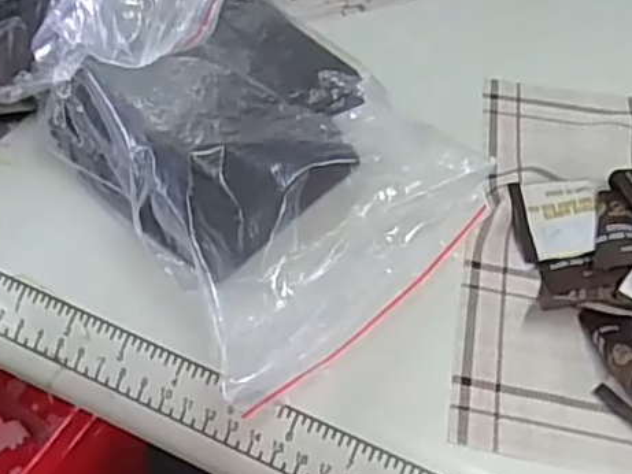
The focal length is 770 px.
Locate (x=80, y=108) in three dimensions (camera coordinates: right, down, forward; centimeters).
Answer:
(-10.0, -5.4, 32.5)

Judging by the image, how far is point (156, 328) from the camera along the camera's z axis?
0.999 feet

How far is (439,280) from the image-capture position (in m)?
0.332

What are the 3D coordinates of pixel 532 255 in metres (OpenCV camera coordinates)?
(0.095, 0.008, 0.338)

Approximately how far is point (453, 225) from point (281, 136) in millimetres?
94

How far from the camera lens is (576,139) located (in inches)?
14.95

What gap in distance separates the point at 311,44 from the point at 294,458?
0.177 metres

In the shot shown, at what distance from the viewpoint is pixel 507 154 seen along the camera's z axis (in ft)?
1.231

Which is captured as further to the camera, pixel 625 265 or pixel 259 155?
pixel 625 265

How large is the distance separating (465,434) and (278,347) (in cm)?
7.8

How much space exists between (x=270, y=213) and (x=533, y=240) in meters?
0.125

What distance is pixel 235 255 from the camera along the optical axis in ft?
0.938

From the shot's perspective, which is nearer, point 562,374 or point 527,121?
point 562,374

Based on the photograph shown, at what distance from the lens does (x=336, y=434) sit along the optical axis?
0.292 m

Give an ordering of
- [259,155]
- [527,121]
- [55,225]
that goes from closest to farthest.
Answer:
[259,155] < [55,225] < [527,121]

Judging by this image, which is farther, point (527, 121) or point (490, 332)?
point (527, 121)

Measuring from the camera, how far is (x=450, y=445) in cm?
28.9

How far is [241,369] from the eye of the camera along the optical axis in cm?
27.3

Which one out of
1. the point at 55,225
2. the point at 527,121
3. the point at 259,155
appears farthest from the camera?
the point at 527,121

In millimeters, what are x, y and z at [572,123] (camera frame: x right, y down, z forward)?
(129, -57, 388)

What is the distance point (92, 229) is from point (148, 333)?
52 mm

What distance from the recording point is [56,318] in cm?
31.4
